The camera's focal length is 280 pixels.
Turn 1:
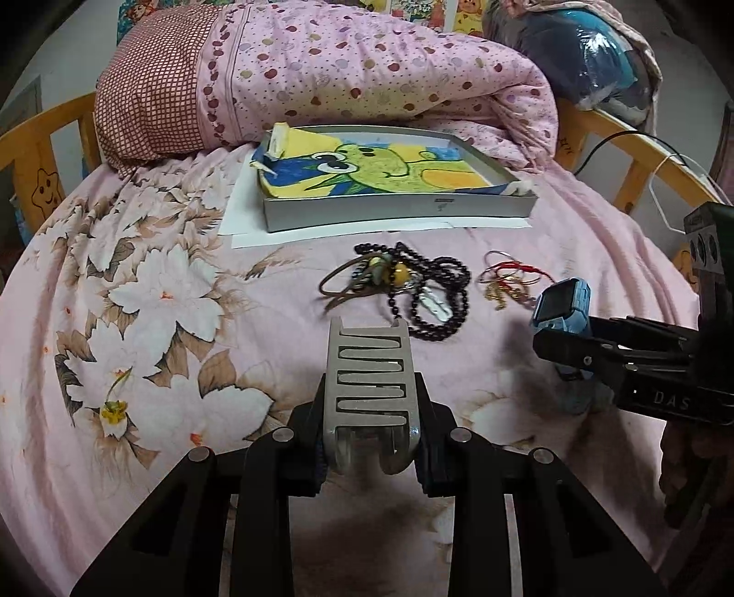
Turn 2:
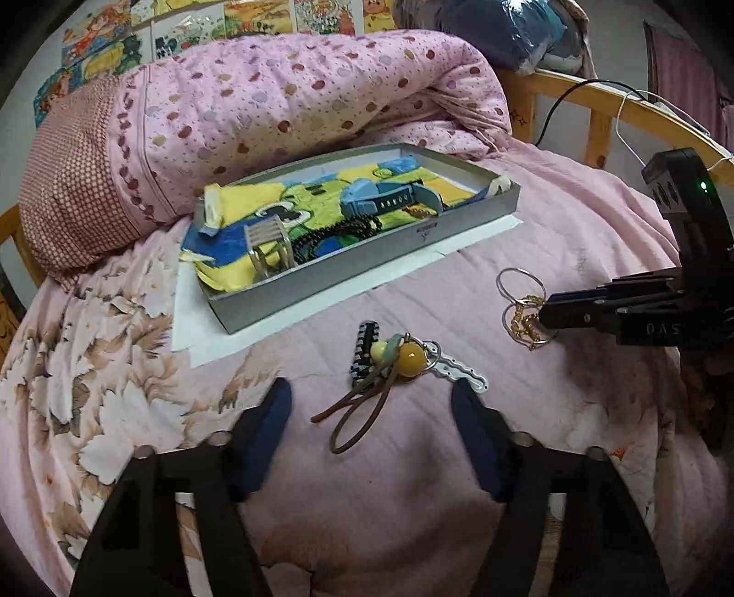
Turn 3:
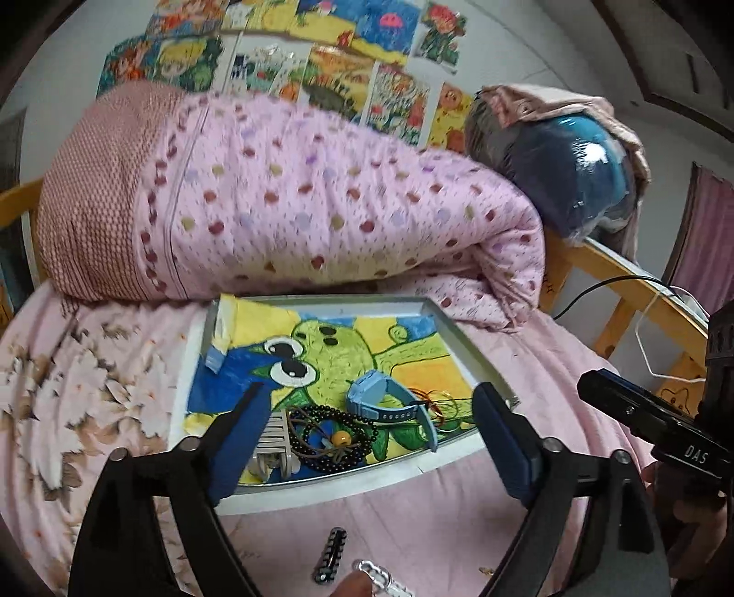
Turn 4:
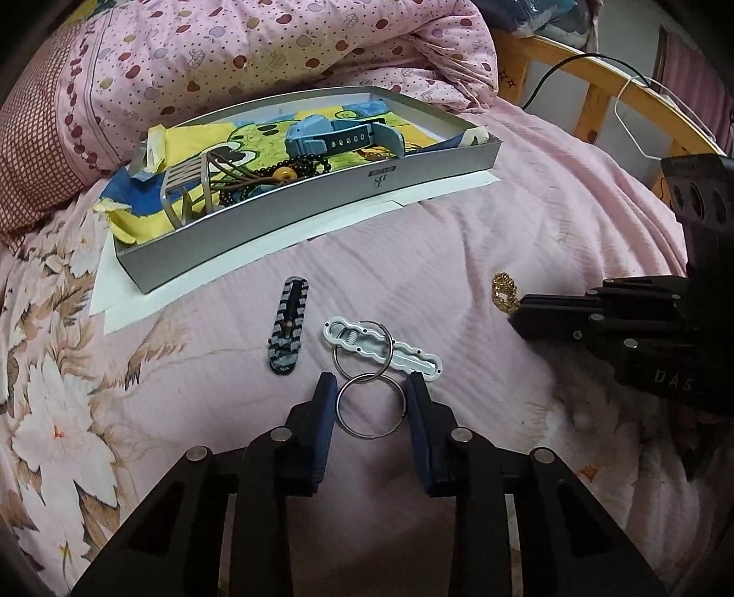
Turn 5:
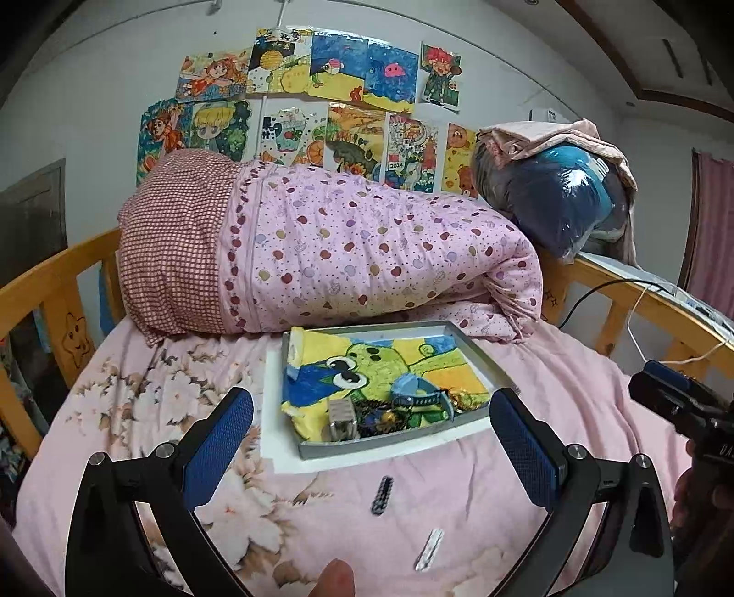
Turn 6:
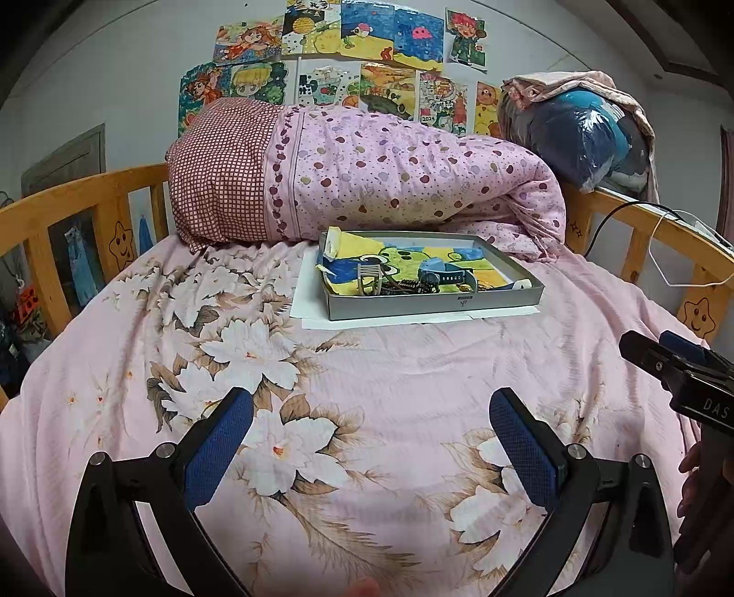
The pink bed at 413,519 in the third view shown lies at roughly 0.199 m from the camera.
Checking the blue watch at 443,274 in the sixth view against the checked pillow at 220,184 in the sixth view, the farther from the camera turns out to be the checked pillow.
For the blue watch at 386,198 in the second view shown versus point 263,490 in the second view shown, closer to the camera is point 263,490 in the second view shown.
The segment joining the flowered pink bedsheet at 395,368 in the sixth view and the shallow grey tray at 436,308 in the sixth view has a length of 0.127 m.
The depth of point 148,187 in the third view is 0.256 m.
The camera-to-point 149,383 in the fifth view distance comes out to 0.340 m.
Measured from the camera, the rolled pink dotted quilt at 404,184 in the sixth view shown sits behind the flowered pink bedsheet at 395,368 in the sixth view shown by 0.217 m.
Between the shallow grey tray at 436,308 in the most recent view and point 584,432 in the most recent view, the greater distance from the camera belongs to the shallow grey tray at 436,308 in the most recent view.
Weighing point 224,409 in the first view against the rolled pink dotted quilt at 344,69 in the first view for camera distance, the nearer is point 224,409 in the first view.
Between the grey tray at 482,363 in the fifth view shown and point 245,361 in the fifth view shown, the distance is 0.430 m.
